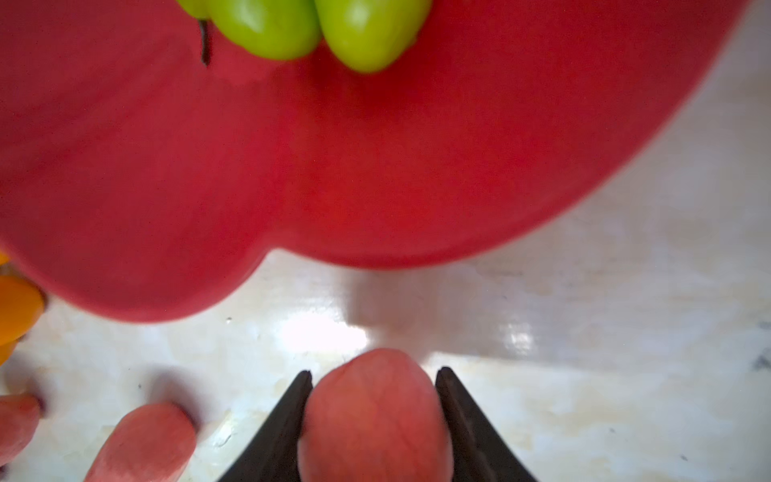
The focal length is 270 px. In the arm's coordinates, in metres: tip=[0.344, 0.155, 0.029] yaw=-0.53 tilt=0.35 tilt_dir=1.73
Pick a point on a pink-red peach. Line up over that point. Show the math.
Pink-red peach: at (376, 417)
Going straight down, the gripper lands at: (372, 383)
Error right in the image ≈ 0.007 m
Error up in the image ≈ 0.010 m (measured parallel to the ground, though from here the point appears below the landing spot)
Image right, in the arm's axes = (cos(yaw), sin(yaw)) = (cos(-0.53), sin(-0.53)) = (0.863, -0.506)
Image up, in the arm's axes = (-sin(yaw), cos(yaw)) = (0.506, 0.863)
Move = error right * image right + error up * image up = 0.007 * (0.863, -0.506) + 0.010 * (0.506, 0.863) = (0.011, 0.005) m
Goal = tip + move = (0.344, 0.155) + (0.011, 0.005) = (0.355, 0.160) m
Length of the move = sqrt(0.011^2 + 0.005^2) = 0.012 m
Lined up to begin with (within 0.02 m)? 0.012 < 0.02, so yes
